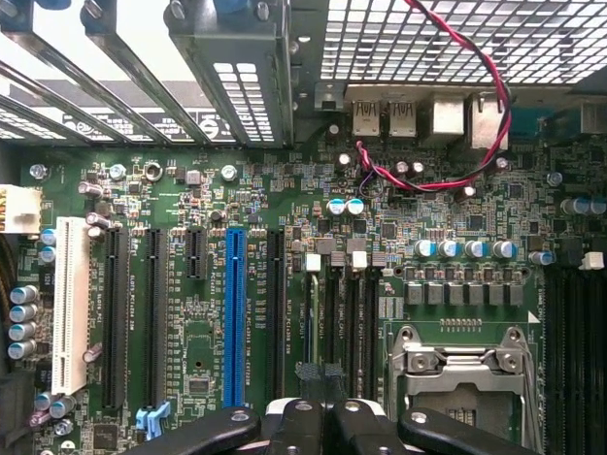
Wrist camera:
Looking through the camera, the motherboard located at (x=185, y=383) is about 19.5 cm away.
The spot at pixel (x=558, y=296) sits 19.6 cm from the camera.
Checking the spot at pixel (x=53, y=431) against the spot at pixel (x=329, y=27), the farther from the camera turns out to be the spot at pixel (x=53, y=431).
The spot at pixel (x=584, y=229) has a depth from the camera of 20.0 cm.
